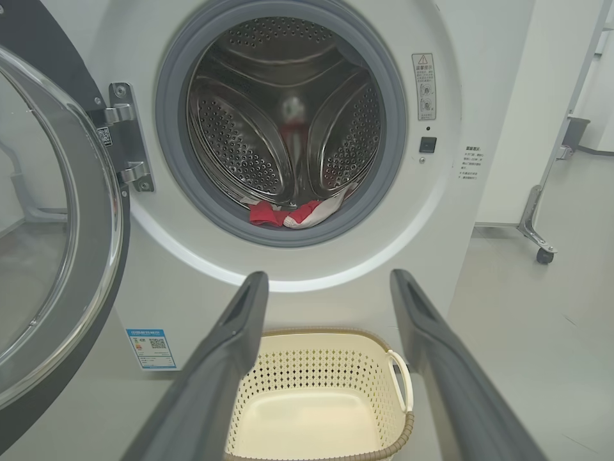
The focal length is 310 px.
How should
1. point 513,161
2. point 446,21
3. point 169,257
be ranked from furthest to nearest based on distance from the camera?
point 513,161 → point 169,257 → point 446,21

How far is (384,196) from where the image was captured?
1.587 ft

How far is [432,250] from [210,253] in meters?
0.366

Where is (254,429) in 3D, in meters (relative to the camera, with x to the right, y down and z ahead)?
(-0.089, 0.337, 0.514)

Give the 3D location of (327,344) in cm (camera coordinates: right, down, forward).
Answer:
(3.9, 21.1, 56.7)

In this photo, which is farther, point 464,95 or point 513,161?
point 513,161

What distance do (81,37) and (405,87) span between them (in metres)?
0.392

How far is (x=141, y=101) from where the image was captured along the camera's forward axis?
42.0 centimetres

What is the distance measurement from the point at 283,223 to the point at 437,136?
0.862 feet

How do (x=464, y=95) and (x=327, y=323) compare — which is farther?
(x=327, y=323)

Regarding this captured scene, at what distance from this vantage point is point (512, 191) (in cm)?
115.7

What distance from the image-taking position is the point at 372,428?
1.792 feet

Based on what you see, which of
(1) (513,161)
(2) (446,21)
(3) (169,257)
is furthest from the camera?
(1) (513,161)

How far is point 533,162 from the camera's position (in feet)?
3.608

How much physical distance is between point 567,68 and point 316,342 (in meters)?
1.148

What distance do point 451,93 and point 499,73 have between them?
0.201 ft

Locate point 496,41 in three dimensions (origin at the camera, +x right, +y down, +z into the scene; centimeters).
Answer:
(23.2, -23.2, 37.3)

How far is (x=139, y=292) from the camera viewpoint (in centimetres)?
53.5

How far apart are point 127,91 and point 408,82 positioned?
0.360 meters

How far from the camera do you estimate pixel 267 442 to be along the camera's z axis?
497mm

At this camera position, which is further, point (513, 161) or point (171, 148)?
point (513, 161)

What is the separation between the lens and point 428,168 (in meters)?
0.450

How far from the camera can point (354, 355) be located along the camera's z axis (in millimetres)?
575
